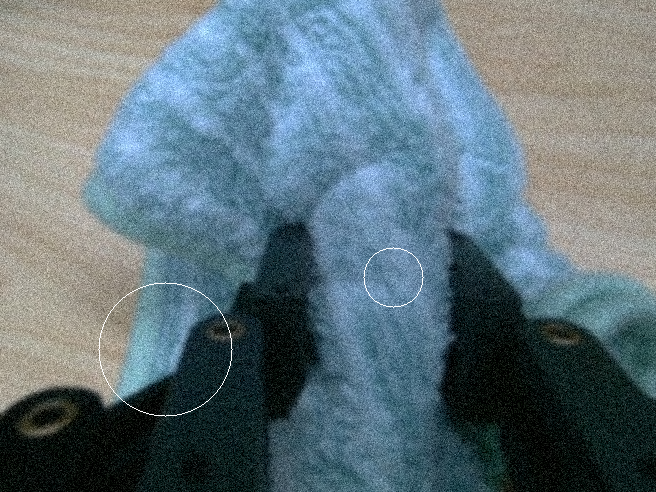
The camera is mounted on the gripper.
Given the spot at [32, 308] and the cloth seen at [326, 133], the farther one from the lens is the spot at [32, 308].
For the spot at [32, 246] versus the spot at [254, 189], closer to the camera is the spot at [254, 189].
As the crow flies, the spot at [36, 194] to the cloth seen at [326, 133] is 0.10 metres.
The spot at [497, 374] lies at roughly 0.08 metres from the camera.
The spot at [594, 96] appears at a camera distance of 0.15 metres.
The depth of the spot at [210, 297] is 0.10 metres.
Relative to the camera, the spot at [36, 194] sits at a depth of 0.13 metres.
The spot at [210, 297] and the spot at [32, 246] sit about 0.07 metres from each other.
